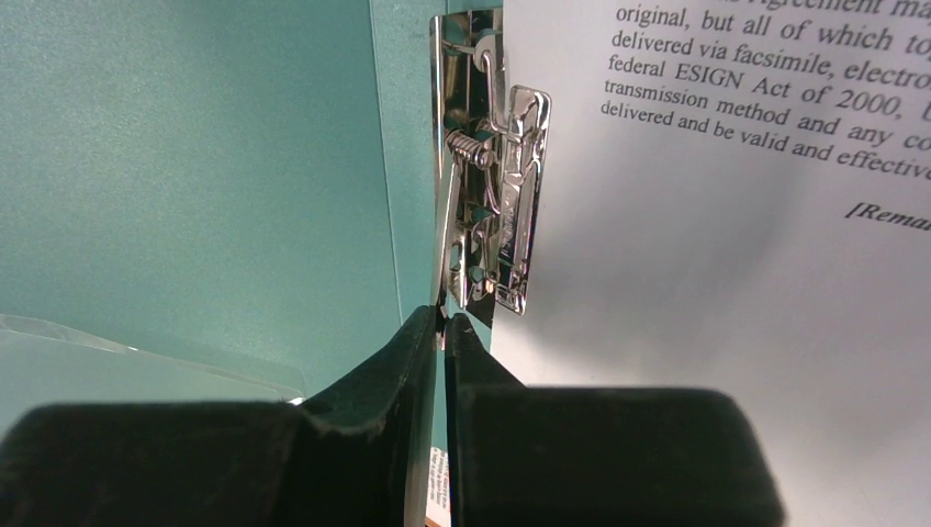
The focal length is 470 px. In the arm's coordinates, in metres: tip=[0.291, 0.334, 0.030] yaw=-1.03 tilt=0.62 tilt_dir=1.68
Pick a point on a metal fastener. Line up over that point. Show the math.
Metal fastener: at (494, 220)
Going straight down, the gripper lands at: (452, 307)
Offset right in the picture ≈ 0.014 m
Offset up in the picture ≈ 0.037 m
Picture right, in the arm's axes = (cos(yaw), sin(yaw)) = (cos(-1.03), sin(-1.03)) = (0.515, -0.857)
Picture up, in the arm's axes = (-sin(yaw), cos(yaw)) = (0.857, 0.515)
Move = offset right × picture right + offset up × picture up = 0.014 × (0.515, -0.857) + 0.037 × (0.857, 0.515) = (0.039, 0.007) m
Goal = tip + move = (0.291, 0.334) + (0.039, 0.007) = (0.330, 0.341) m
Distance to move = √(0.039² + 0.007²) = 0.040 m
Lined up already (within 0.02 m)? 0.040 ≥ 0.02, so no
